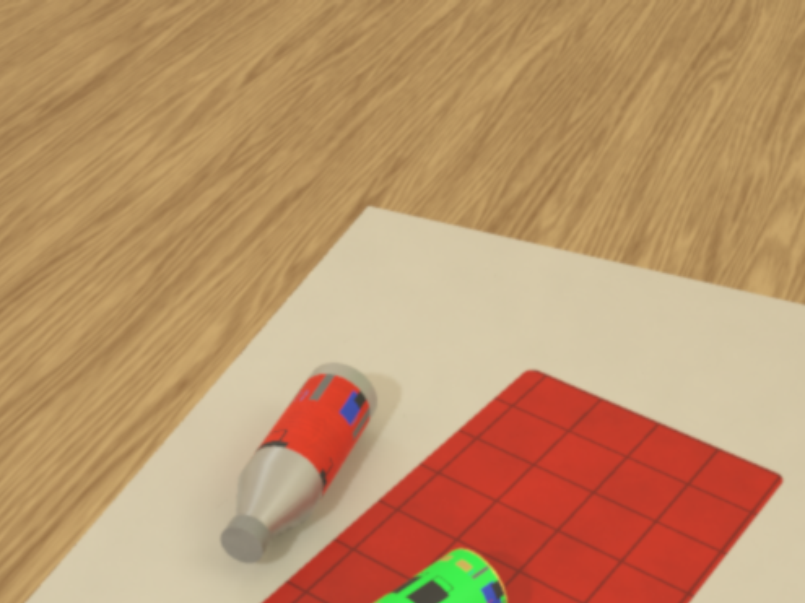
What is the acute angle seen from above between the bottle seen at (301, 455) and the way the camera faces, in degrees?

19

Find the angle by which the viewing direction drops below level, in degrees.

33

